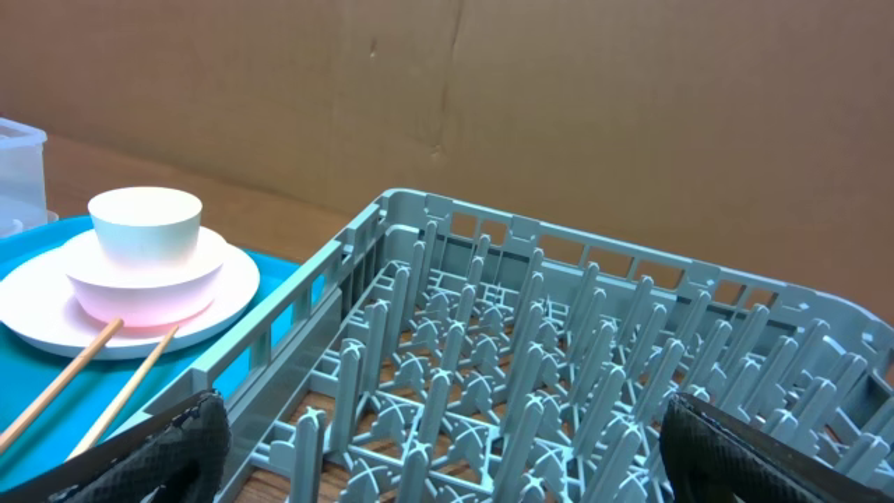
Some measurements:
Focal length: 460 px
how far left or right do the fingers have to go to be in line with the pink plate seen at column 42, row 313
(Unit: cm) left: 30.1
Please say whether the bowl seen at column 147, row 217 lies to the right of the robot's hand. No.
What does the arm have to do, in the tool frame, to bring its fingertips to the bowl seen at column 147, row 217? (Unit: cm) left: 22.6, down: 4.8 and forward: 24.6
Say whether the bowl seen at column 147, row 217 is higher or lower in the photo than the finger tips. Higher.
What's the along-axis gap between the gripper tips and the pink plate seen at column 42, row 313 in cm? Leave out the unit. 21.1
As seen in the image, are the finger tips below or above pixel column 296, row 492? Above.
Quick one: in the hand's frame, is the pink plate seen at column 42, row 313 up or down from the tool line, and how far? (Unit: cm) down: 11.2
